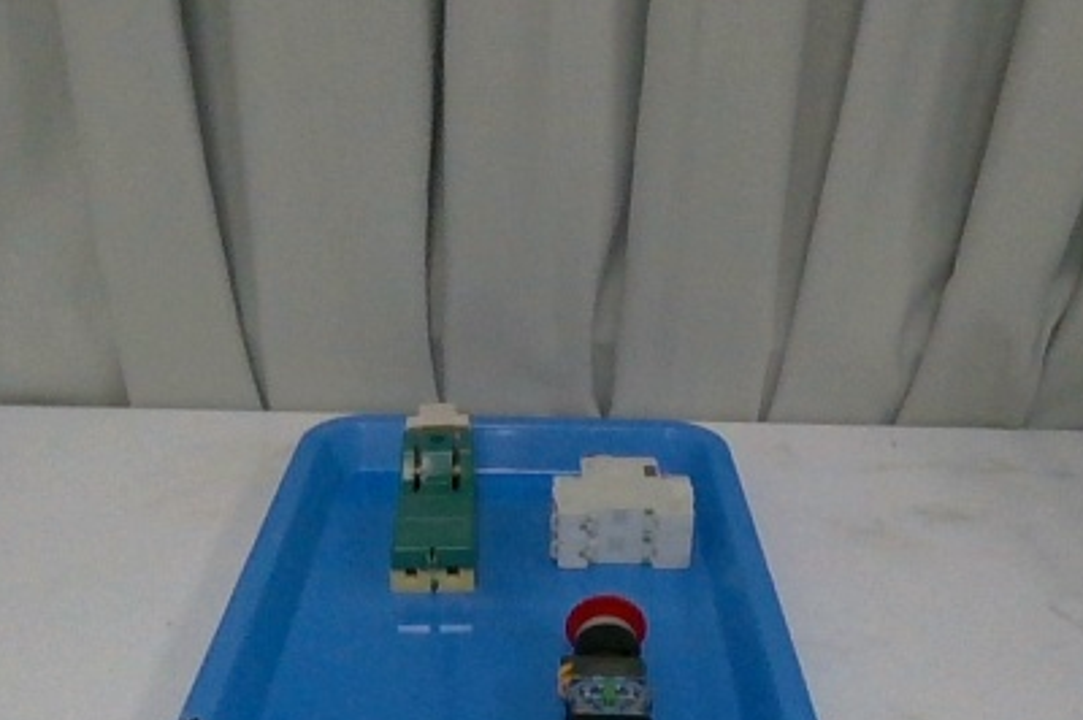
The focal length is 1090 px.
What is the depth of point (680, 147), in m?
0.633
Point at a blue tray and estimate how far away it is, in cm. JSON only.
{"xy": [342, 691], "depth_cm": 50.2}
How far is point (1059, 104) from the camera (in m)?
0.604
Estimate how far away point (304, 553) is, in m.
0.581
